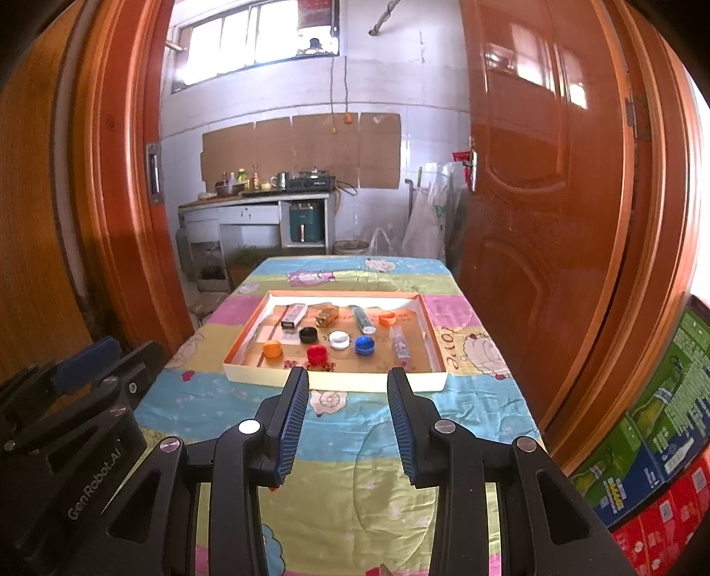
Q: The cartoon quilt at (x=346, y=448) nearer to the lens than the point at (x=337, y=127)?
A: Yep
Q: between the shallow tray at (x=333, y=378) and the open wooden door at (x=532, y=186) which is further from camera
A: The open wooden door
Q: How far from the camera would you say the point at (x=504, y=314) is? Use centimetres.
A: 81.4cm
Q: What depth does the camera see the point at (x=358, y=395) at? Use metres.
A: 0.337m
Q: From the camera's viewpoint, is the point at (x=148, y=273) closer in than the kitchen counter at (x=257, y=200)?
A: Yep
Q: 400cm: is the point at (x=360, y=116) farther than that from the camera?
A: Nope
